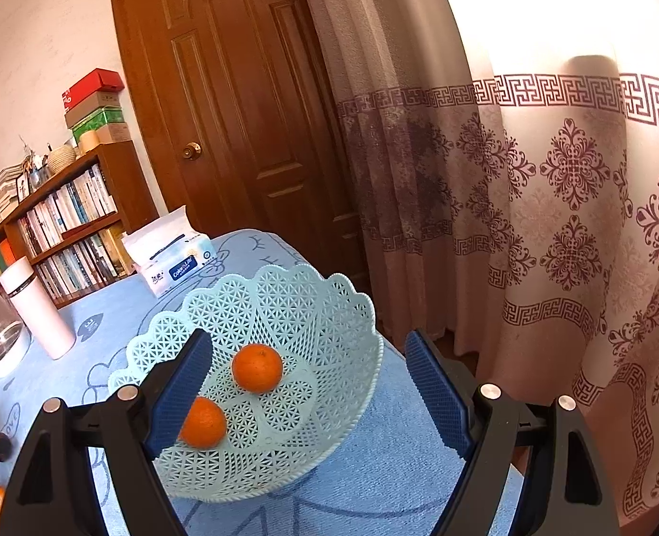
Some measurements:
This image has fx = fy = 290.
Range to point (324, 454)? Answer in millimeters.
about 116 millimetres
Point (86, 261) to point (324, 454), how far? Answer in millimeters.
about 1368 millimetres
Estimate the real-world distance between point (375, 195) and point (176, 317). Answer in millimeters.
about 662 millimetres
